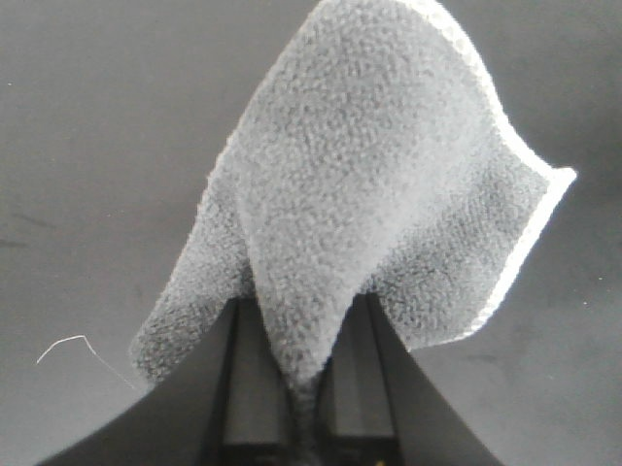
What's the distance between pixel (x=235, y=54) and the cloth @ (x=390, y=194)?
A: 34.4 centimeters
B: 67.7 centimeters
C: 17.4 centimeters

A: 34.4 centimeters

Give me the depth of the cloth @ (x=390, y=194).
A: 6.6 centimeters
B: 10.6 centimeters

B: 10.6 centimeters

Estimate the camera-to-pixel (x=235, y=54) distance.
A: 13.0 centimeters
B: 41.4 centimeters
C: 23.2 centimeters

B: 41.4 centimeters

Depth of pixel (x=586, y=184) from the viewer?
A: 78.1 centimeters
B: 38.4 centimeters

B: 38.4 centimeters

